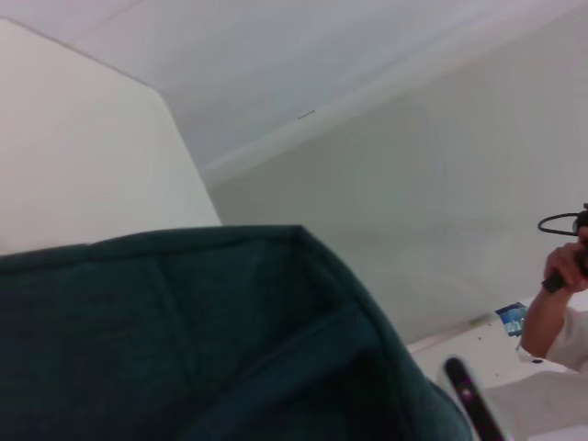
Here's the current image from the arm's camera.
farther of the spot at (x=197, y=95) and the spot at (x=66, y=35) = spot at (x=197, y=95)
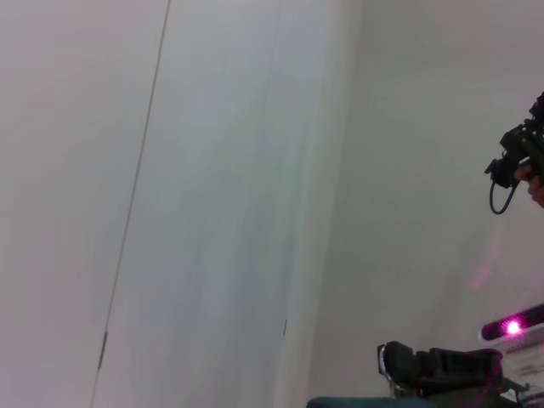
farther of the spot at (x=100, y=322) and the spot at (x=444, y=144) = spot at (x=444, y=144)
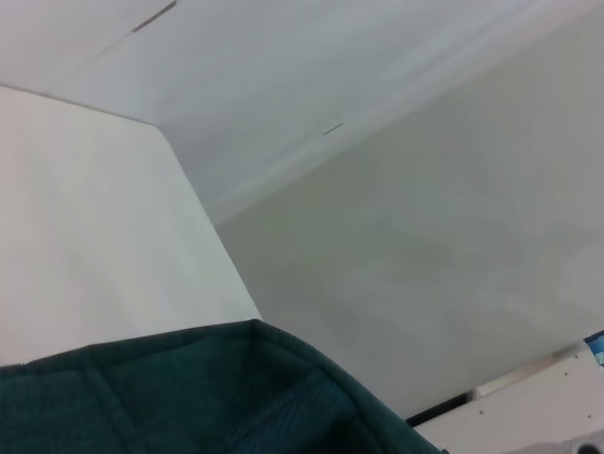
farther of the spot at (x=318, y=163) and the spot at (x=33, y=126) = spot at (x=318, y=163)
